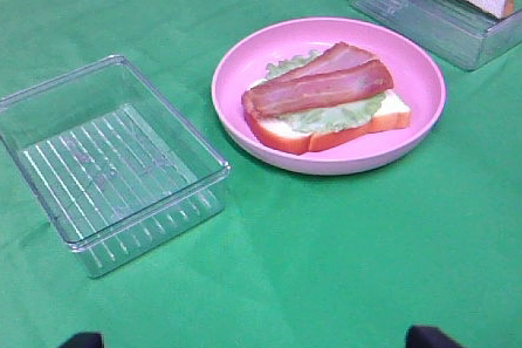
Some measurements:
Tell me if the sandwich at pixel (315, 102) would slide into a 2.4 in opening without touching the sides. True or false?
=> false
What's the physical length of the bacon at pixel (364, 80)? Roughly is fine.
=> 5 in
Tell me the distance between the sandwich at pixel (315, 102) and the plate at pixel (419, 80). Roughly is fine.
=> 4 in
